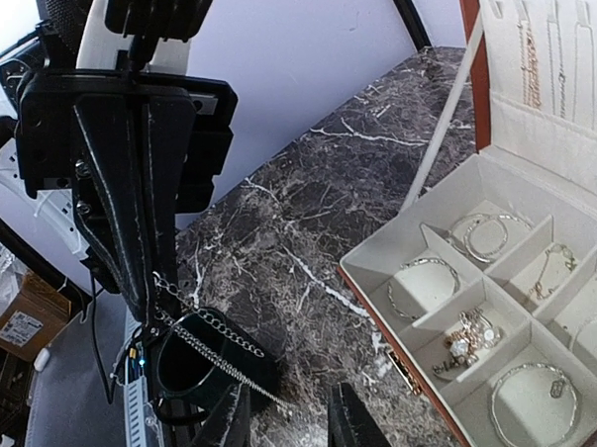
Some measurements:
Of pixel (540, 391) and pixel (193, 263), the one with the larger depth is pixel (193, 263).
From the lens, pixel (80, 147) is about 102 millimeters away.
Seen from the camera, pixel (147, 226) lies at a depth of 97 millimeters.
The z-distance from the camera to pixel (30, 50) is 167 millimeters.
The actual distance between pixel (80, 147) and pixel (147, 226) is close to 42 millimeters.
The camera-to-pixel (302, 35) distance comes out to 622 millimeters.
